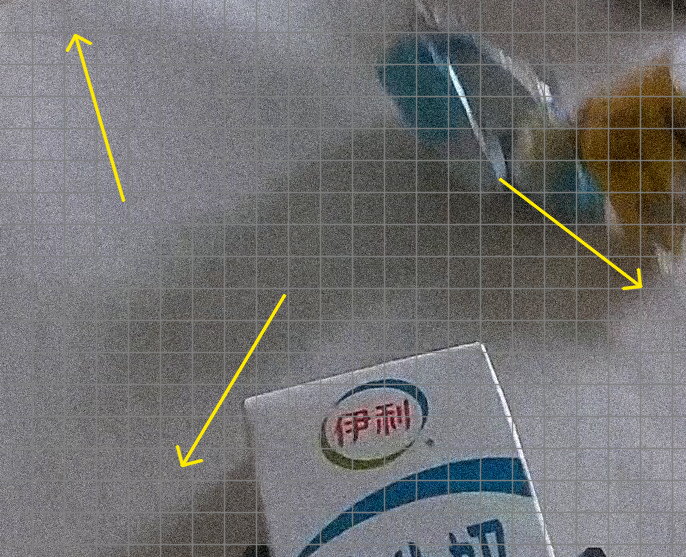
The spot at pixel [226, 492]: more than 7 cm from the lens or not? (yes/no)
Yes.
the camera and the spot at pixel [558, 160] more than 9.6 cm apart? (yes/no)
Yes.
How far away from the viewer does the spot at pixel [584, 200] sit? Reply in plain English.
18.6 cm.
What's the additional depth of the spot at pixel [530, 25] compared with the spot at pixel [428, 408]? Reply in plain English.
Around 12.4 cm deeper.
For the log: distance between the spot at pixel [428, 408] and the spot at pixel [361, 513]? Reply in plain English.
2.4 cm or so.
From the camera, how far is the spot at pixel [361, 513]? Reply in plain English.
10.6 cm.
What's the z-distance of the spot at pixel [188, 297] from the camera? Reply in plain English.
About 17.3 cm from the camera.
